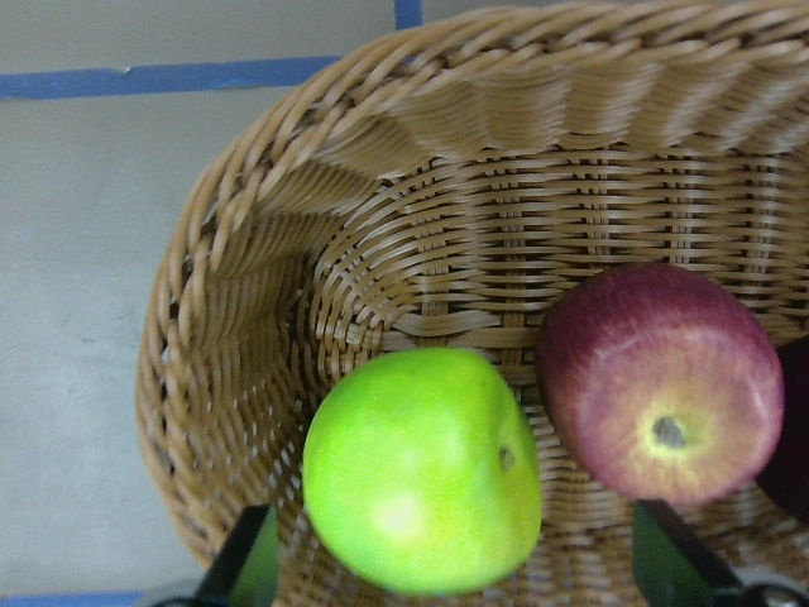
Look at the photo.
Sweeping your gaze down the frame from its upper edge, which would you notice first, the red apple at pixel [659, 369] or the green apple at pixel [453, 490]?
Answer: the red apple
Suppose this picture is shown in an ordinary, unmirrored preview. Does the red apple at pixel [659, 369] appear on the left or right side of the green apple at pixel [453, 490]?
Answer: right
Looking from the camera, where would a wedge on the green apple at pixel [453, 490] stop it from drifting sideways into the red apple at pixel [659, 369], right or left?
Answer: right
